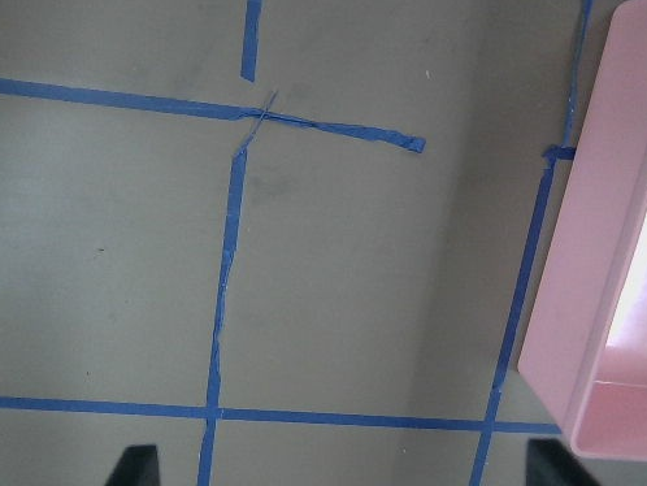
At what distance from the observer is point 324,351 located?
0.483 metres

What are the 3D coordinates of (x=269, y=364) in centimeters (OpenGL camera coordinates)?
(-4.3, -9.7, -47.9)

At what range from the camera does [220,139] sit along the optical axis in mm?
426

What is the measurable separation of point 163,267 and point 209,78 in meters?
0.141

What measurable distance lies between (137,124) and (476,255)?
27.5 centimetres

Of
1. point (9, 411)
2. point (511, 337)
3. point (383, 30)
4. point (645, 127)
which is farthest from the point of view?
point (511, 337)

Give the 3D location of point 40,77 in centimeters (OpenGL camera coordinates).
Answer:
(-19.0, 11.1, -39.5)

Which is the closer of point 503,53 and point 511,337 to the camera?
point 503,53

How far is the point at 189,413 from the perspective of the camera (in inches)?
18.84

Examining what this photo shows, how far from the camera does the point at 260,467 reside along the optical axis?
19.75 inches

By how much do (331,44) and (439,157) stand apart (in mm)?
116

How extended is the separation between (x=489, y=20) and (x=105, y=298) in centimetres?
34.4

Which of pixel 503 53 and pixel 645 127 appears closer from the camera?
pixel 645 127

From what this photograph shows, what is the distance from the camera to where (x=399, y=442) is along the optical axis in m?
0.517

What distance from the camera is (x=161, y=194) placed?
429 mm

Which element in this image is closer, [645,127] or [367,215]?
[645,127]

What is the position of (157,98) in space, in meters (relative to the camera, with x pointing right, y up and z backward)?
(-0.115, 0.100, -0.411)

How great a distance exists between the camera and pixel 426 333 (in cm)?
49.4

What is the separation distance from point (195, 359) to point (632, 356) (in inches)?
14.52

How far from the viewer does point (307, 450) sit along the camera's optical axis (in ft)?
1.656

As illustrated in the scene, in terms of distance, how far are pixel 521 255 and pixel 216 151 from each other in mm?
254

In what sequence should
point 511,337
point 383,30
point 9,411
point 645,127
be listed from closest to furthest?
point 645,127 → point 383,30 → point 9,411 → point 511,337

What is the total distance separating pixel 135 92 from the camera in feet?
1.338
